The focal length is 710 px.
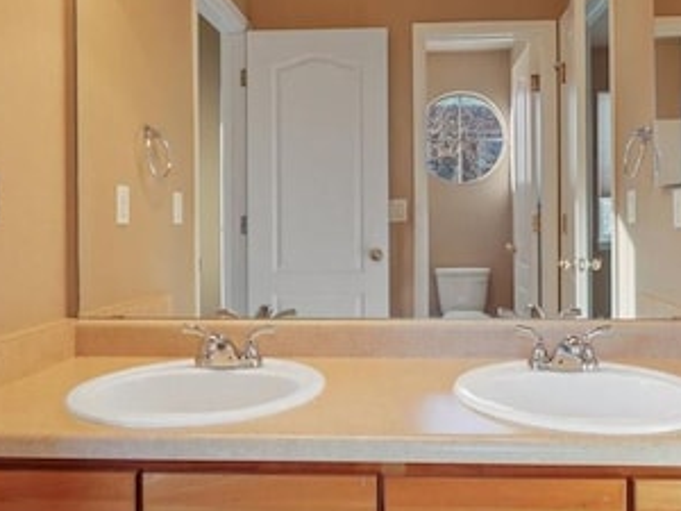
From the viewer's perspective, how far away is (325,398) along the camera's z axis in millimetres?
1360

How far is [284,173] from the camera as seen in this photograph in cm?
181

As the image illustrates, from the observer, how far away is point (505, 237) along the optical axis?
1721mm

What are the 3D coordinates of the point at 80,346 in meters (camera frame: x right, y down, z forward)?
(-0.63, 0.22, 1.82)

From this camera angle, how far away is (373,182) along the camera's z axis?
178 cm

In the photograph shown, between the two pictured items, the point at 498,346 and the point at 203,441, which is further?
the point at 498,346

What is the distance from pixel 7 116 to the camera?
1566 mm

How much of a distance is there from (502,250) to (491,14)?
0.58m

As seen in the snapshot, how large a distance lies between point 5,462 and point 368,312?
843mm

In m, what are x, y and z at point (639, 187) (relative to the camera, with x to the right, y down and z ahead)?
(0.73, -0.17, 1.67)

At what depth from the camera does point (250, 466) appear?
3.79 ft

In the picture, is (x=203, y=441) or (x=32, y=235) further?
(x=32, y=235)

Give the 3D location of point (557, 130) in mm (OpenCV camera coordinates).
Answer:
(533, -305, 1693)

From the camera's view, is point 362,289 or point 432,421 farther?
point 362,289

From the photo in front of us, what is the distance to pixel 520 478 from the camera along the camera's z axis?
109cm

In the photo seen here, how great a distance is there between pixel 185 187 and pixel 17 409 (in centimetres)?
72

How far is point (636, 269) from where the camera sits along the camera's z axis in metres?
1.66

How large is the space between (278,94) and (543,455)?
1126mm

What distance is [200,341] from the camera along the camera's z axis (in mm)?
1754

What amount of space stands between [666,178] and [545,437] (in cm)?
87

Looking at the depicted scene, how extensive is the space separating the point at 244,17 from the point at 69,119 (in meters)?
0.50
